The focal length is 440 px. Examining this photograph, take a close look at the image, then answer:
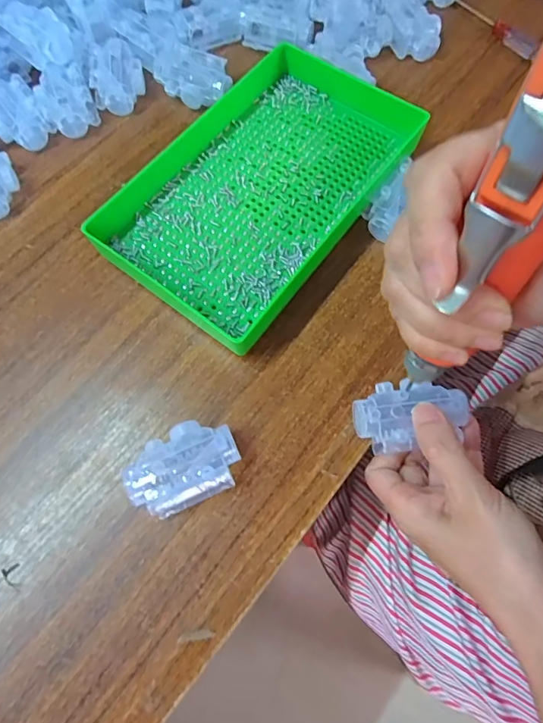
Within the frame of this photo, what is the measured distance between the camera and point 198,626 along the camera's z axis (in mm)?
266

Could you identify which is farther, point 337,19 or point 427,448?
point 337,19

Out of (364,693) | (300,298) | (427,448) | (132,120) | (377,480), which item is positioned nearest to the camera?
(427,448)

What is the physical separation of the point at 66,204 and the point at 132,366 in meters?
0.16

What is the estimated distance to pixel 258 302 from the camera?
0.32m

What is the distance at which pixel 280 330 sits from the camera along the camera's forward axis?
32.5cm

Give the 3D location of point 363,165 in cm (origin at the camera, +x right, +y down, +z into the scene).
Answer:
(7.6, -16.2, 35.6)

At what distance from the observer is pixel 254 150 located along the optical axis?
1.185 ft

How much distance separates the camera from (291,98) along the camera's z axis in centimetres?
37.9

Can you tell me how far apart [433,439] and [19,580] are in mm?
261

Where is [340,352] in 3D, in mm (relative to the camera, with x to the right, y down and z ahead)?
(50, -7, 320)

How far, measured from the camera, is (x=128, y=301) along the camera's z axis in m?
0.33

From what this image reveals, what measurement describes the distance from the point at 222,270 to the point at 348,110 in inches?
7.38

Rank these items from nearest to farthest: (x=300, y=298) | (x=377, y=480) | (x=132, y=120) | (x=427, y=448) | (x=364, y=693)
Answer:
(x=427, y=448)
(x=377, y=480)
(x=300, y=298)
(x=132, y=120)
(x=364, y=693)

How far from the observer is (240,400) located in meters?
0.31

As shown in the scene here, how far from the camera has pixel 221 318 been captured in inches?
12.44

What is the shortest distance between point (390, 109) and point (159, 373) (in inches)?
11.01

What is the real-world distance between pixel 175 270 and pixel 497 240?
240 mm

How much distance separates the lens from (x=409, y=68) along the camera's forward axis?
0.41m

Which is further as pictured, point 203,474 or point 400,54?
point 400,54

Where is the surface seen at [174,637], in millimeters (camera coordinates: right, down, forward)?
(-56, 159, 264)

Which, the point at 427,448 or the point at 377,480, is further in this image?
the point at 377,480

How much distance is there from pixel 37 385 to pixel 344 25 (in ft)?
1.34
